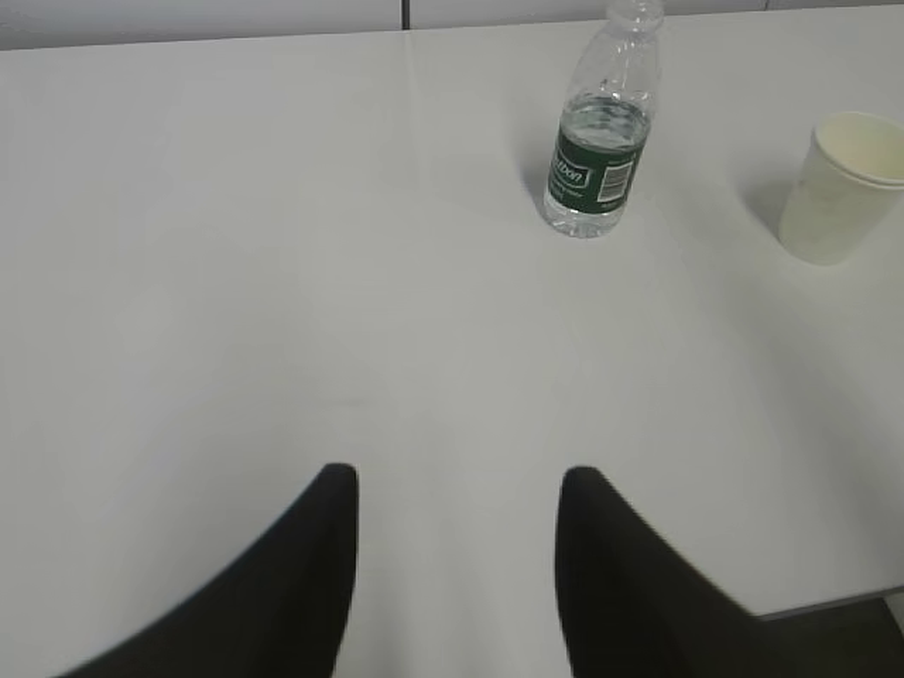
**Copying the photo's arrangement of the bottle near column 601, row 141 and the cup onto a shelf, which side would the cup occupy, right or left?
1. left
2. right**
2. right

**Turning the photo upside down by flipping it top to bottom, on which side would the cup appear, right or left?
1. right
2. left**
1. right

